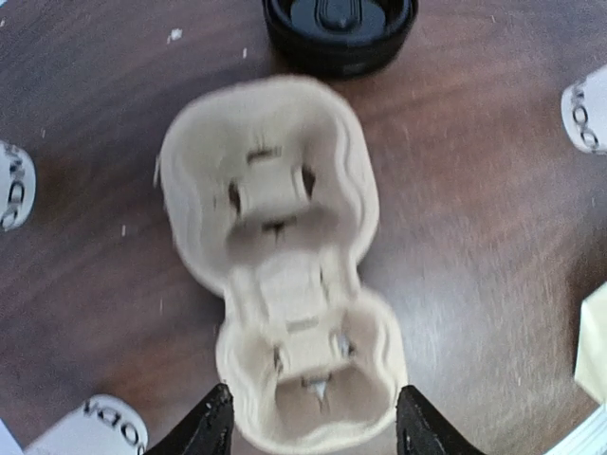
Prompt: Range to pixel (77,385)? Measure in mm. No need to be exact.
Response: 196mm

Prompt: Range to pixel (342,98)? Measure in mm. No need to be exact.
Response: 195mm

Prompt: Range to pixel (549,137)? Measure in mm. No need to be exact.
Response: 211mm

